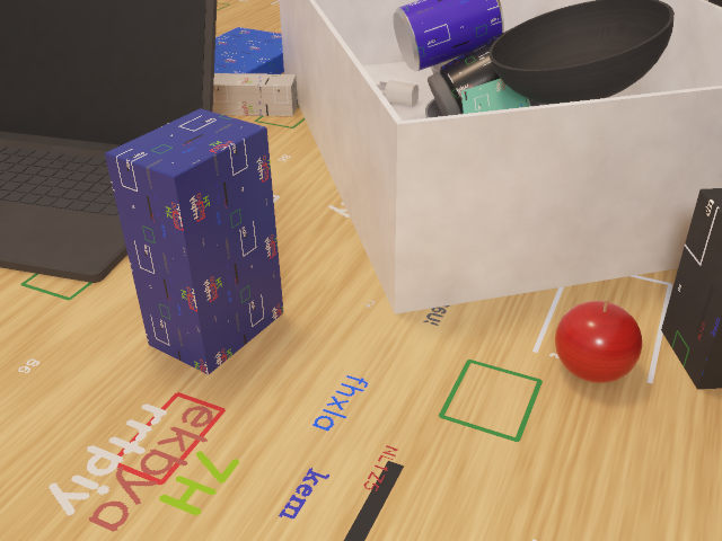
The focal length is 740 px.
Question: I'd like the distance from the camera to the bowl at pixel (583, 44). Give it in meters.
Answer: Around 0.752 metres

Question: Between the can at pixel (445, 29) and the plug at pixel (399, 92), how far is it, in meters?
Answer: Around 0.164 metres

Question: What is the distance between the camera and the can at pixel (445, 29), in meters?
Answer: Around 0.820 metres

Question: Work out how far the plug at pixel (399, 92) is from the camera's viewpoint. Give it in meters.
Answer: Around 0.975 metres

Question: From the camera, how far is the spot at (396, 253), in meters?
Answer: Around 0.588 metres

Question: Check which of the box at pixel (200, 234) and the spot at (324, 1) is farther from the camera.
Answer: The spot at (324, 1)

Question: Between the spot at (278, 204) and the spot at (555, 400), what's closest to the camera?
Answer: The spot at (555, 400)

